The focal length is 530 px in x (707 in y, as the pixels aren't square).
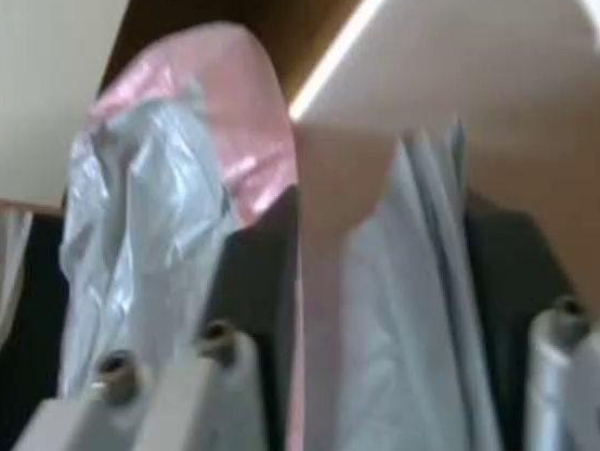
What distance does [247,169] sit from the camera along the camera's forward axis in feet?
0.506

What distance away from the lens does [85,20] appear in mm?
367

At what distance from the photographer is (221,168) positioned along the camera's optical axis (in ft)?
0.515

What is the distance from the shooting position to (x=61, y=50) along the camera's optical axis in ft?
1.258

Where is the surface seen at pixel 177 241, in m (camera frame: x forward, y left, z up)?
(0.164, 0.037, -0.003)

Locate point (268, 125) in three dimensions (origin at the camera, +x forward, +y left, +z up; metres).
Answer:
(0.155, 0.009, 0.022)

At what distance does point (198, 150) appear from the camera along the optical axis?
0.533ft

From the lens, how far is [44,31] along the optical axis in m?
0.368

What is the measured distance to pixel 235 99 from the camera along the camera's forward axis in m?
0.161

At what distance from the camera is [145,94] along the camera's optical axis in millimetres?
182

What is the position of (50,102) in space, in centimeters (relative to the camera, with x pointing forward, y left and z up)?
(42.0, 19.4, 7.3)

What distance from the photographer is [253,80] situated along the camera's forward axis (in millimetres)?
162

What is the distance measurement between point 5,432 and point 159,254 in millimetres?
466
